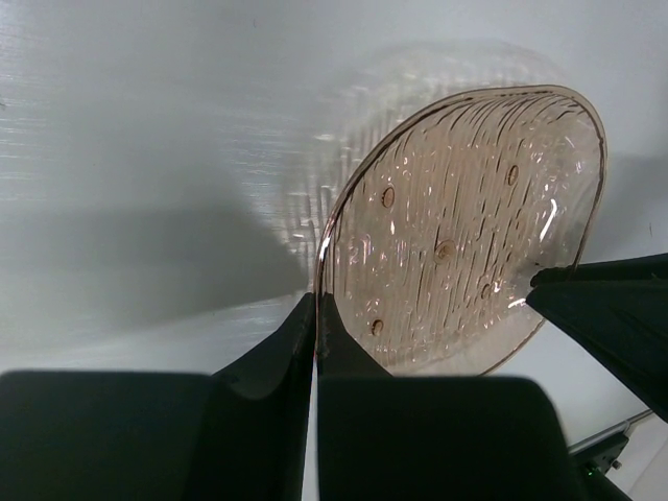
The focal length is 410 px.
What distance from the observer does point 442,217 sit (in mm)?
171

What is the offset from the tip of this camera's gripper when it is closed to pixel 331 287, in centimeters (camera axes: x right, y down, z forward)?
(0.5, -0.4, 1.0)

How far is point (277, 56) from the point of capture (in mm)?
114

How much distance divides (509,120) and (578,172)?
0.066m

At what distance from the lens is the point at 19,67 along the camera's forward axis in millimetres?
90

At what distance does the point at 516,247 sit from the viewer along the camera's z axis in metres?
0.207

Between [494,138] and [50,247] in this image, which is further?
[494,138]

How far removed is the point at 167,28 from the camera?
9.9 centimetres

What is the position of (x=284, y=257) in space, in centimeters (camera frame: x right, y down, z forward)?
(-1.8, 0.1, 14.6)

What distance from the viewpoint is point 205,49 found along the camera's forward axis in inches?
4.13

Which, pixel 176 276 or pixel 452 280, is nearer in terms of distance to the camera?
pixel 176 276

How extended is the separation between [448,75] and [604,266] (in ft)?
0.445

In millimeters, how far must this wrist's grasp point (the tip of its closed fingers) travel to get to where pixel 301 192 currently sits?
40

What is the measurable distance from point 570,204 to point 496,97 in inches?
3.52

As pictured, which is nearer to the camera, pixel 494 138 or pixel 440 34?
pixel 440 34

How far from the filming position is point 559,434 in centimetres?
3.2

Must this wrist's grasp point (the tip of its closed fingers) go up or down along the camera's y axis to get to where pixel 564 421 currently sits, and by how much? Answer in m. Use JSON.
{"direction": "down", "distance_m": 0.137}

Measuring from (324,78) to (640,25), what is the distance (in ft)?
0.512

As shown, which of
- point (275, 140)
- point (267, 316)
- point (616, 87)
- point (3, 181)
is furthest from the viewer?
point (616, 87)

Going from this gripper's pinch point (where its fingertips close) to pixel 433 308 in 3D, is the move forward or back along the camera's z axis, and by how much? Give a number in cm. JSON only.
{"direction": "forward", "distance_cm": 4.7}

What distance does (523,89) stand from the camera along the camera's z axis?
0.162m

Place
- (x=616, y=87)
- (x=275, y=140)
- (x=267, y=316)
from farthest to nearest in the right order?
1. (x=616, y=87)
2. (x=267, y=316)
3. (x=275, y=140)

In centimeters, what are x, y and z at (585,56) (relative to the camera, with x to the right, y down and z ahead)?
(10.6, -8.4, 17.1)

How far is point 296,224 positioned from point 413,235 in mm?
53

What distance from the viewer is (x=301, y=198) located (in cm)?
13.8

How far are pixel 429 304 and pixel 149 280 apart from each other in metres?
0.123

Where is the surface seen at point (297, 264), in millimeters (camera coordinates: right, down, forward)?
(-13, 4, 150)
